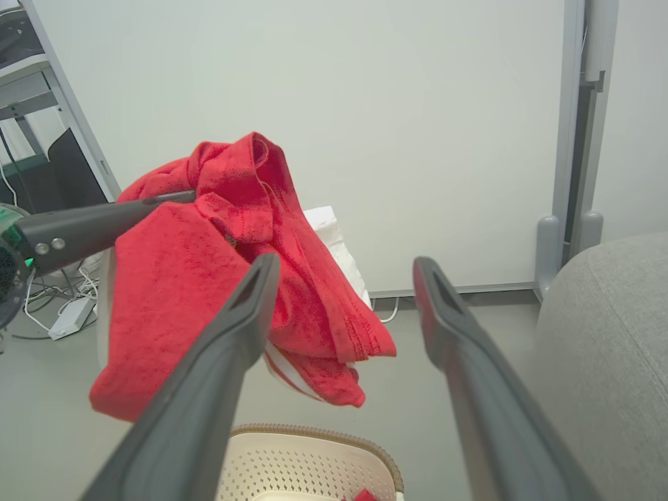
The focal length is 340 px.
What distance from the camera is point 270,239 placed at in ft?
0.595

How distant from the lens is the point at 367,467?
455 mm

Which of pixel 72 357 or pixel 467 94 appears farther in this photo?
pixel 72 357

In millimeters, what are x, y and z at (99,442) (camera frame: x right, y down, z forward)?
(-505, 413, 734)

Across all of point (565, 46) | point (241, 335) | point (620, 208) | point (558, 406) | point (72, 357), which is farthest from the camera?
point (72, 357)

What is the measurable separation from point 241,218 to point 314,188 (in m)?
0.572

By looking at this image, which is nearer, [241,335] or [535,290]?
[241,335]

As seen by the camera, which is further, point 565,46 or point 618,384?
point 565,46

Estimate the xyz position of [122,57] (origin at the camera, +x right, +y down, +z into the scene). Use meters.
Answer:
(-0.420, -0.384, 0.675)

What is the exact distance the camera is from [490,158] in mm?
633

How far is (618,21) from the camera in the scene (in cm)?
48.5

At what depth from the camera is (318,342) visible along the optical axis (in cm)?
17.5

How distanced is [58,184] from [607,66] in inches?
75.49

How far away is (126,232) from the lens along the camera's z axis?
0.513 feet

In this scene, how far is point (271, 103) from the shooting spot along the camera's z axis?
0.663 m

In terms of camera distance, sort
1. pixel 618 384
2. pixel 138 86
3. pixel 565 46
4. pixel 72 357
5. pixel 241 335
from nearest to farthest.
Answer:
pixel 241 335, pixel 618 384, pixel 565 46, pixel 138 86, pixel 72 357

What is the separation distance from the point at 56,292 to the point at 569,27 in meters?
1.827

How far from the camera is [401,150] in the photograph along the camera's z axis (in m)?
0.658

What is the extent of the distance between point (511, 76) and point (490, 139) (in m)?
0.107

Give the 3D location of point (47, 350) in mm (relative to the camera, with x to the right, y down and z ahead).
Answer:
(-904, 315, 1082)

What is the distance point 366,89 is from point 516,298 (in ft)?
2.004

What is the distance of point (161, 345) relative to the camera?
0.146 m

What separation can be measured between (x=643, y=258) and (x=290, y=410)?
637 mm
